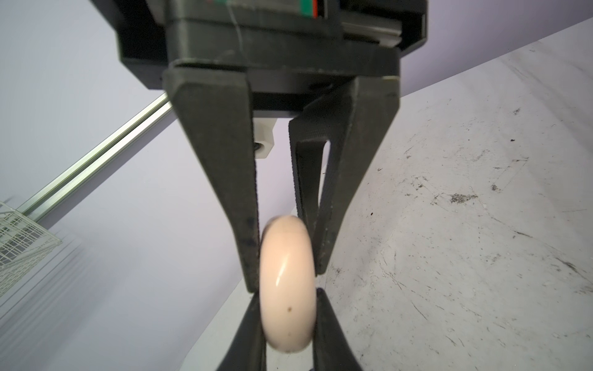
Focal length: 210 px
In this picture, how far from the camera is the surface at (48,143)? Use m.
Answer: 0.378 m
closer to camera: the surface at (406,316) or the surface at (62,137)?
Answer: the surface at (406,316)
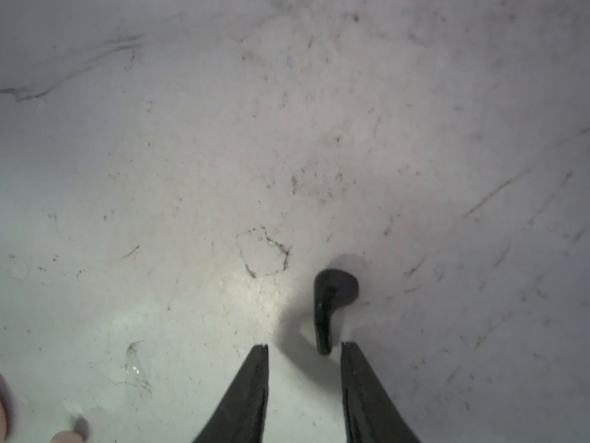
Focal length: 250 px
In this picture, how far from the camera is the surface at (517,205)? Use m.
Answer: 0.077 m
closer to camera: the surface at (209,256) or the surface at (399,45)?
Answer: the surface at (399,45)
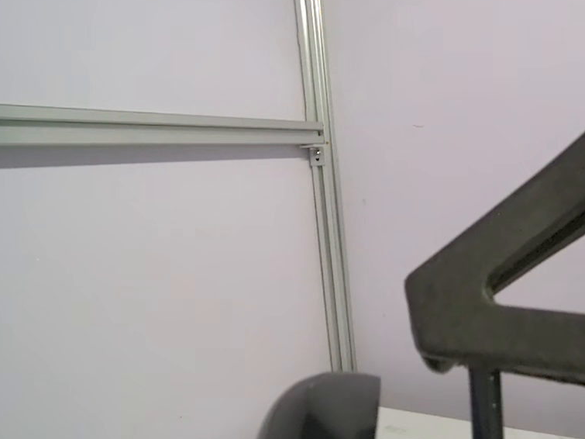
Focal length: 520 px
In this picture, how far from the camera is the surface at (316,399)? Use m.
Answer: 0.088 m
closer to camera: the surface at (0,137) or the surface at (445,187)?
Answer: the surface at (0,137)
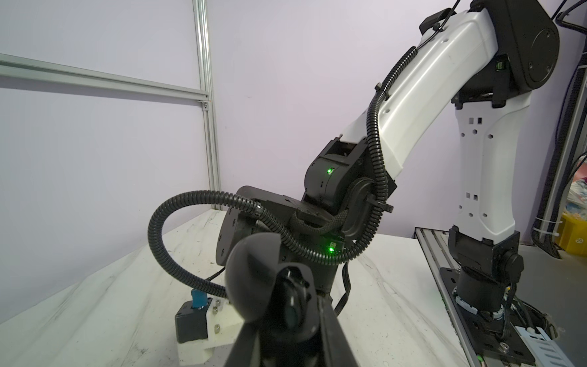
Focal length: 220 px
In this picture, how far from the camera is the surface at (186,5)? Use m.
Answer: 0.706 m
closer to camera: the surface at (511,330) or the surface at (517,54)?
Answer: the surface at (517,54)
